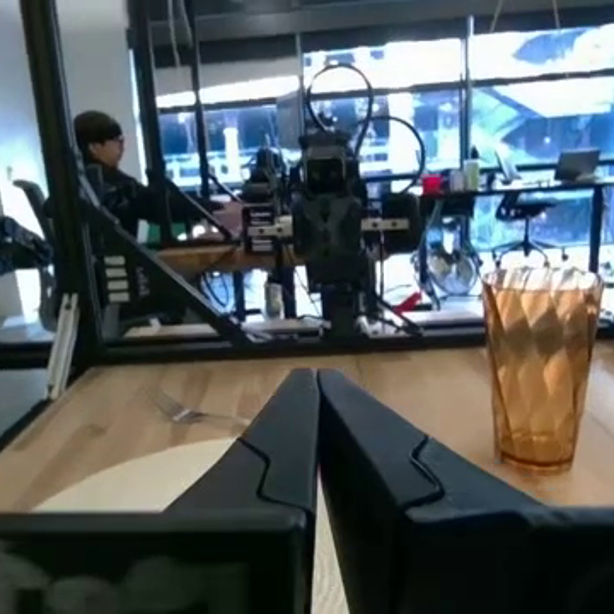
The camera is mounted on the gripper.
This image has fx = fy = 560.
Along its longest axis, the amber cup at (543, 301) measures 17 centimetres.
